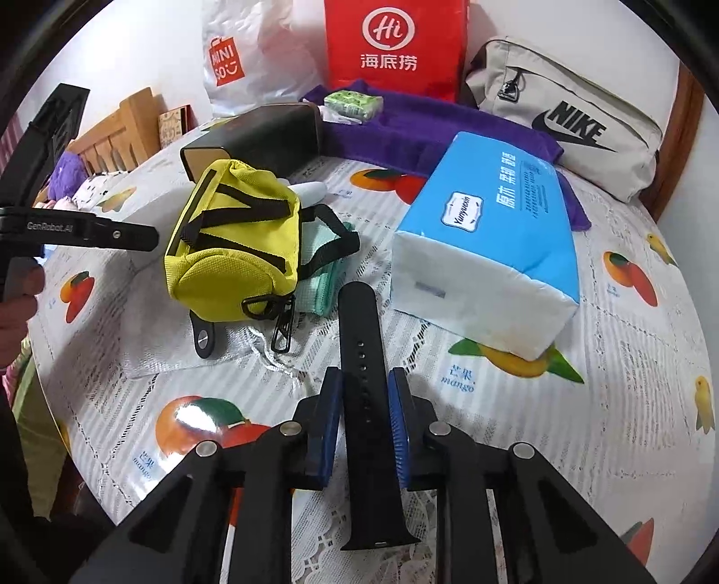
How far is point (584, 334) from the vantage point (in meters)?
0.140

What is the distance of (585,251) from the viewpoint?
0.609 feet

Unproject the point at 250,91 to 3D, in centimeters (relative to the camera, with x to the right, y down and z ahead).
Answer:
(-20.4, -38.0, 34.9)

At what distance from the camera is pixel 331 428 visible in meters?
0.081

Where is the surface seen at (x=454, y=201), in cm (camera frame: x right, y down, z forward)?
(4.1, -4.8, 11.7)

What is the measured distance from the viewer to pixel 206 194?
128 mm

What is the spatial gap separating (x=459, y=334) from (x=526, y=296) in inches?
1.88

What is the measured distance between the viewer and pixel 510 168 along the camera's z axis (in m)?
0.140

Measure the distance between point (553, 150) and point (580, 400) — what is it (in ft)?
1.086

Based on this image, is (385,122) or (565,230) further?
(385,122)

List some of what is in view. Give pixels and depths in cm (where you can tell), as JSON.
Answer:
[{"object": "purple towel", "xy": [427, 130], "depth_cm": 31.1}, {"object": "red paper bag", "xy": [396, 40]}, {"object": "black watch strap", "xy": [361, 324], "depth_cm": 13.9}, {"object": "yellow pouch", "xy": [234, 242]}, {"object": "pale green cloth", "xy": [324, 279], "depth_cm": 14.5}, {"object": "white shopping bag", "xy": [242, 59]}]

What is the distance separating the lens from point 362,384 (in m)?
0.115

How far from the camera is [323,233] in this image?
0.163 meters

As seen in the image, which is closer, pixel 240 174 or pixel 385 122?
pixel 240 174

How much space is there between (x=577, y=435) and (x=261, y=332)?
0.183 metres

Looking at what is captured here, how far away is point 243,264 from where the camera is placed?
0.112 m

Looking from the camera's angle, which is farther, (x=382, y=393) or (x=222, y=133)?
(x=222, y=133)

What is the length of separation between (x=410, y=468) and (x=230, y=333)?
0.119 metres
